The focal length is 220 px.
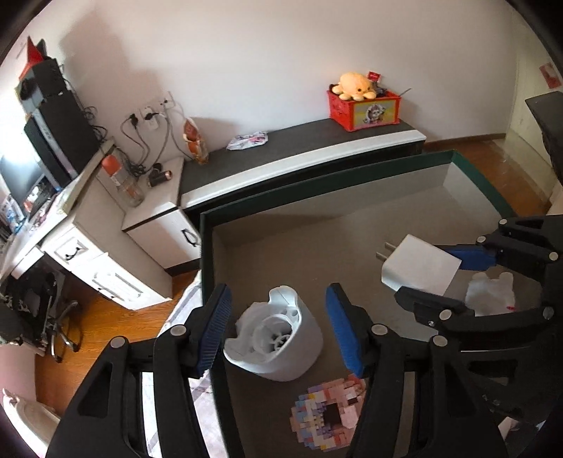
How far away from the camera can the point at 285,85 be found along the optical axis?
0.857m

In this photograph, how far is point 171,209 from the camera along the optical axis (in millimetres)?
765

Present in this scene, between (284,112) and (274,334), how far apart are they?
1.074 metres

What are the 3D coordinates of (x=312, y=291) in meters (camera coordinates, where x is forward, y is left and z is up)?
(0.170, -0.030, -0.048)

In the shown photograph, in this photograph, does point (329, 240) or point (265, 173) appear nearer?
point (329, 240)

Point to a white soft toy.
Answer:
(488,295)

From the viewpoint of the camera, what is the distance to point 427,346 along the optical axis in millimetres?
63

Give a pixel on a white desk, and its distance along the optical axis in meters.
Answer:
(92, 253), 0.595 meters

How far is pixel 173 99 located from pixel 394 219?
1.006 metres

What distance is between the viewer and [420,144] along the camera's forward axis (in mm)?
839

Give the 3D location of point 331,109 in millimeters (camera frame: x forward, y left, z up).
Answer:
(956, -285, 625)

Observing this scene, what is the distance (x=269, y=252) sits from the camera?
0.199 meters

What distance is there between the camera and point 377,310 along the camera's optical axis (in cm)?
14.8

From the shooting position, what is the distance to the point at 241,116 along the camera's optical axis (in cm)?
93.1

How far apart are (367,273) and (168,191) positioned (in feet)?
2.794

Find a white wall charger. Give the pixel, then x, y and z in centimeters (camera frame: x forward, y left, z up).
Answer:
(418, 267), at (12.3, -9.7, -2.4)

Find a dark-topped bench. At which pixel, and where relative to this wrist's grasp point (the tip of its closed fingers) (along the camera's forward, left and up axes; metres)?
[281, 147], offset (0.765, -0.024, 0.400)

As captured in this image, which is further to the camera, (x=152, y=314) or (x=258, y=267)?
(x=152, y=314)

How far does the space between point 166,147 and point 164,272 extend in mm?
639

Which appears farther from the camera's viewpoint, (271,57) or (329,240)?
(271,57)

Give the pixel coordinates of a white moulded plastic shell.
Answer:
[277, 341]

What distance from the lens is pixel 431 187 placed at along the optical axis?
0.662 feet
